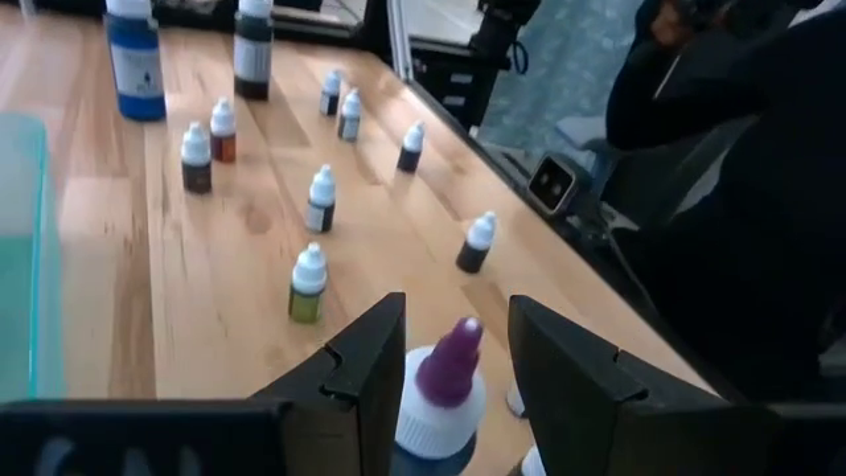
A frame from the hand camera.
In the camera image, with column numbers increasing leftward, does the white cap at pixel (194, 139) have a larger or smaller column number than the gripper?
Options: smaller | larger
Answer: larger
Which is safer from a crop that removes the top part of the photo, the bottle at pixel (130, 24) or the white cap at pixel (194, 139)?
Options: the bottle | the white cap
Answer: the white cap
